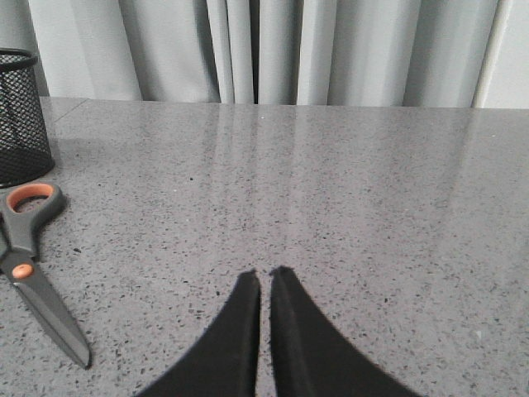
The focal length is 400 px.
Prompt: What is the forward (approach-axis) distance from the jaw tips to the scissors at pixel [22, 272]? Round it. Tell me briefly.
Response: Around 0.10 metres forward.

Prompt: L/R offset to the scissors at pixel [22, 272] from the tips? Round it. Tell me briefly.
Response: Around 0.14 metres to the left.

